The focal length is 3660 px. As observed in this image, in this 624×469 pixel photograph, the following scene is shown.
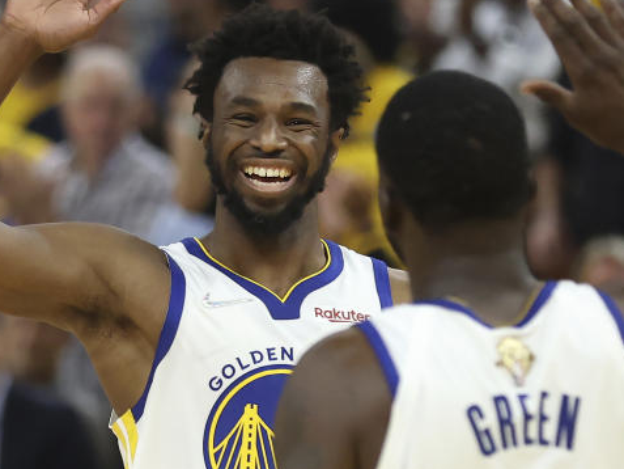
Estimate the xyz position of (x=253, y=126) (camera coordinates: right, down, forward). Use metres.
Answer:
(-0.12, -0.23, 7.76)

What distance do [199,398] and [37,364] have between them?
8114 mm

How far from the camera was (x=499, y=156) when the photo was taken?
571 cm

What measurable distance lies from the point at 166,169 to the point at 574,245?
1.93m

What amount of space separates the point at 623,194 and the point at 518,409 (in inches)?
426

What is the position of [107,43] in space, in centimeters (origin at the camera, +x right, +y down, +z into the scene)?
(-112, -105, 2017)

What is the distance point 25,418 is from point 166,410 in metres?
7.25

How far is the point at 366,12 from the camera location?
14582 millimetres

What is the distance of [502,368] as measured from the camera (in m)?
5.58

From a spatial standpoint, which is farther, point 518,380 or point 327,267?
point 327,267

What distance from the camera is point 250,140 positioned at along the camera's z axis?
7725 mm

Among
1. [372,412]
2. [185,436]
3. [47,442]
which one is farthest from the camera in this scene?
[47,442]

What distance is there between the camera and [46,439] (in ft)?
47.4

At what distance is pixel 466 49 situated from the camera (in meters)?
18.3

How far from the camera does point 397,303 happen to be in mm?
7993

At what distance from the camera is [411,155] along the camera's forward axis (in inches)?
224

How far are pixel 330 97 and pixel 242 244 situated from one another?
407 mm

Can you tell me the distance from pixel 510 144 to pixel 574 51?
0.37 m

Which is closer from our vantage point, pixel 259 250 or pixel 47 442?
pixel 259 250

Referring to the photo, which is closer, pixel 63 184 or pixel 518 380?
pixel 518 380

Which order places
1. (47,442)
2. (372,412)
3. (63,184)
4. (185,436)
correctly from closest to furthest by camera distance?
(372,412), (185,436), (47,442), (63,184)

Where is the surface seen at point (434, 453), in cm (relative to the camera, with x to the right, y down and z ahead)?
(18, 32, 540)

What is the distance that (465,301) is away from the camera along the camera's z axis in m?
5.73
